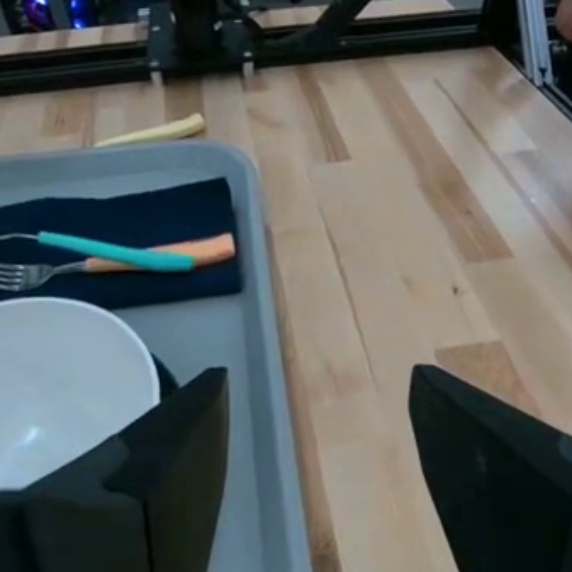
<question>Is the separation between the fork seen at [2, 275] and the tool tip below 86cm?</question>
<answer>yes</answer>
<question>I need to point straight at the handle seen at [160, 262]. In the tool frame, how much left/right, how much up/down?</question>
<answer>9.4cm to the left / 5.6cm down</answer>
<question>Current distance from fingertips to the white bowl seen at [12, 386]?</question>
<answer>24.3cm</answer>
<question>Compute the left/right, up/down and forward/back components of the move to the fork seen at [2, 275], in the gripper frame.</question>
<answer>21.3cm to the left / 6.8cm down / 29.0cm forward</answer>
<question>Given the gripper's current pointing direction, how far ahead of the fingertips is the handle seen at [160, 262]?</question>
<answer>28.6cm</answer>
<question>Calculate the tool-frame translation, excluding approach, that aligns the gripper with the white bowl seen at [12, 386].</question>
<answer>15.3cm to the left / 9.1cm down</answer>
